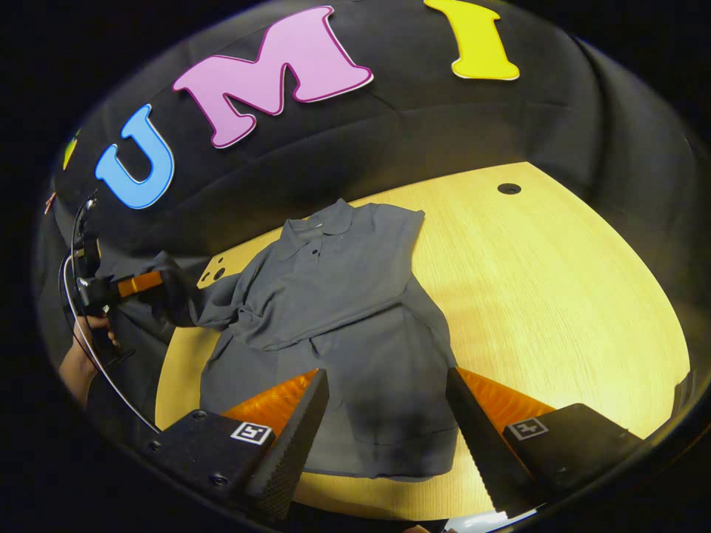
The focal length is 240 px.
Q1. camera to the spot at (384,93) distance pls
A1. roughly 34.0 cm

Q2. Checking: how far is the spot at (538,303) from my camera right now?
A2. roughly 23.6 cm

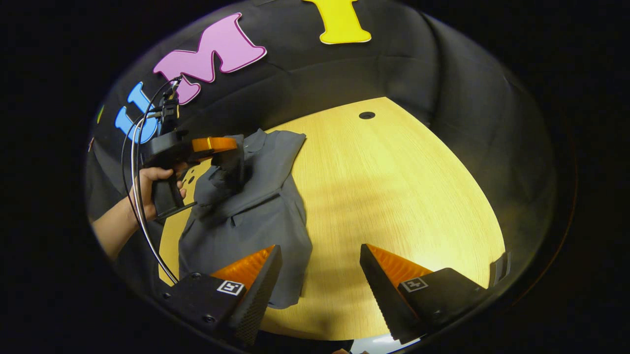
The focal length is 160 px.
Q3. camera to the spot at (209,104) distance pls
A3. roughly 39.7 cm

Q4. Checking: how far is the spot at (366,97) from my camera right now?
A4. roughly 52.5 cm

